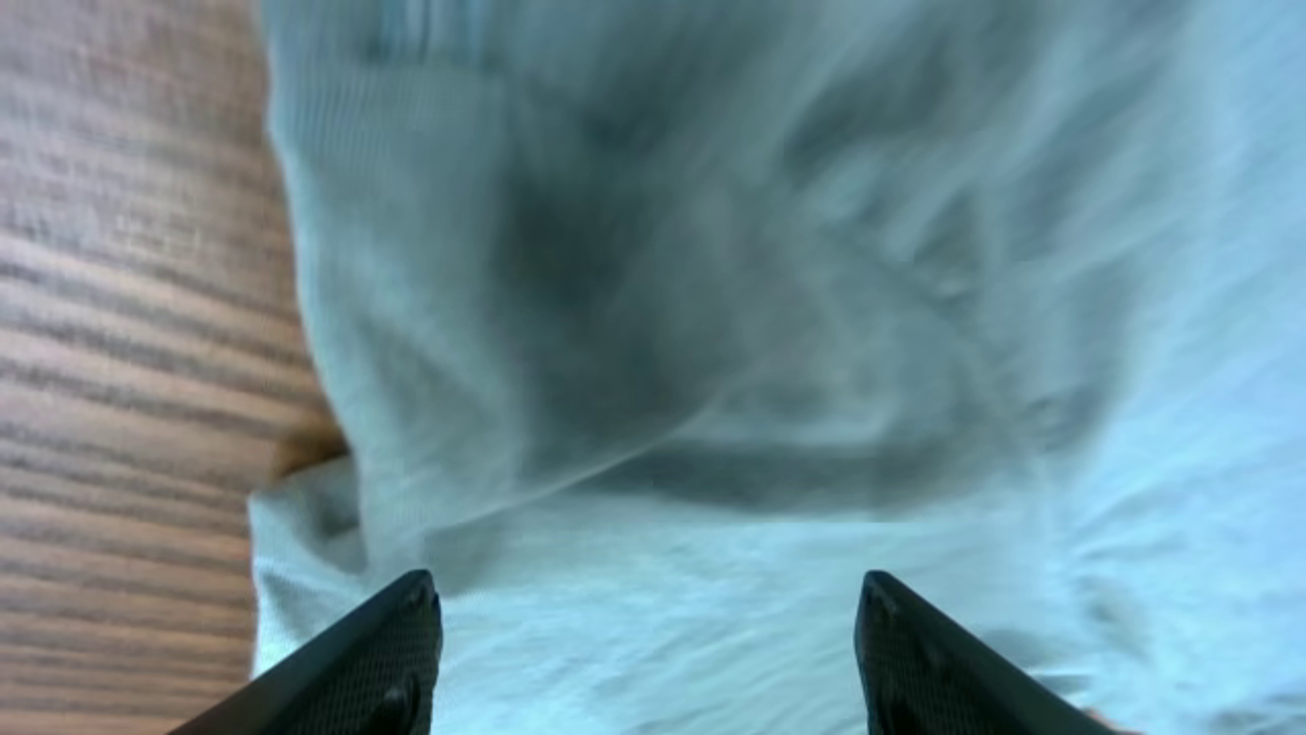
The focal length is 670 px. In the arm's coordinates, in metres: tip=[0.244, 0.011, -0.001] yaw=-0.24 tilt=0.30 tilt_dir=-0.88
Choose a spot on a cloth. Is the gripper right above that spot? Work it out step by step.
Cloth: pixel (800, 282)
Where the gripper would land: (627, 530)
Error right in the picture ≈ 0.025 m
Error up in the picture ≈ 0.041 m
Picture right, in the arm's axes = (cos(yaw), sin(yaw)) = (cos(-0.24), sin(-0.24)) = (0.971, -0.238)
Picture up, in the arm's axes = (-sin(yaw), cos(yaw)) = (0.238, 0.971)
Move = error right · picture right + error up · picture up = 0.025 · (0.971, -0.238) + 0.041 · (0.238, 0.971) = (0.034, 0.034) m
Target = tip + move = (0.244, 0.011) + (0.034, 0.034) = (0.278, 0.045) m
Distance to move = √(0.034² + 0.034²) = 0.048 m
Lined up (within 0.02 m)? 0.048 ≥ 0.02, so no
